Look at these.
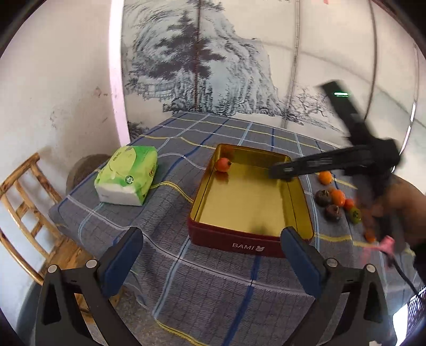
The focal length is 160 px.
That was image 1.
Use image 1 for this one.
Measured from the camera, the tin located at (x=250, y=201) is 30 cm away.
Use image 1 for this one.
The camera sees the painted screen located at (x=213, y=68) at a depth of 69 cm.
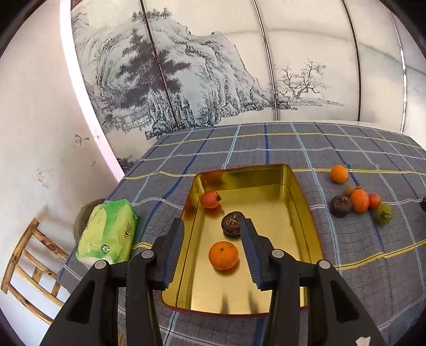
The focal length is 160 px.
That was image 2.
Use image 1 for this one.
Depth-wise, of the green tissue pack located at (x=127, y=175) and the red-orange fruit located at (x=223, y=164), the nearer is the green tissue pack.
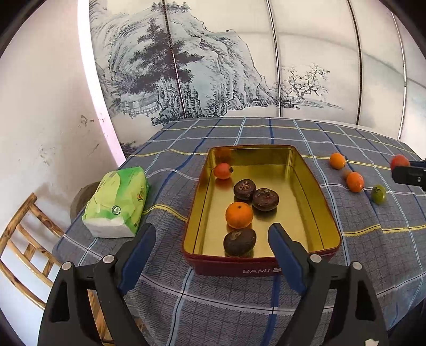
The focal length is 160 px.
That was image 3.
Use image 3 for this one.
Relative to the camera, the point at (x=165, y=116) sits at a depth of 82 cm.
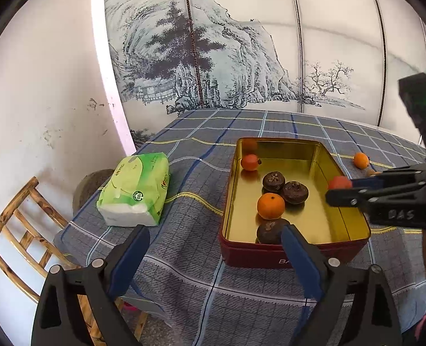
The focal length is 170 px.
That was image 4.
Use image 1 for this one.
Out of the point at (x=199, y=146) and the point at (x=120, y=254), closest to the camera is the point at (x=120, y=254).
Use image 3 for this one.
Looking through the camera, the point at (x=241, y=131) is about 52 cm away.
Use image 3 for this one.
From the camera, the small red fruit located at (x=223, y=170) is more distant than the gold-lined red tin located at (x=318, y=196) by 11 cm.
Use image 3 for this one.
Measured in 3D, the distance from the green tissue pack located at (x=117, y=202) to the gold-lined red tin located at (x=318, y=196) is 30 cm.
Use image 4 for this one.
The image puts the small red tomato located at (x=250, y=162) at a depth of 31 cm.
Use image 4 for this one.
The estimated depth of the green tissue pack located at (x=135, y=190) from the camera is 23 cm.
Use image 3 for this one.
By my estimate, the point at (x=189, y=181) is 32 cm from the camera.
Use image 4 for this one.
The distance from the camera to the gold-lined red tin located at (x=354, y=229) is 16 cm.
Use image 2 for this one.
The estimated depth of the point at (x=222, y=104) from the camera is 71 cm.
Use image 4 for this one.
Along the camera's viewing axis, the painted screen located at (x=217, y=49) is 65 cm out.
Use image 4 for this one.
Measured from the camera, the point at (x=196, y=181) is 28 cm away.
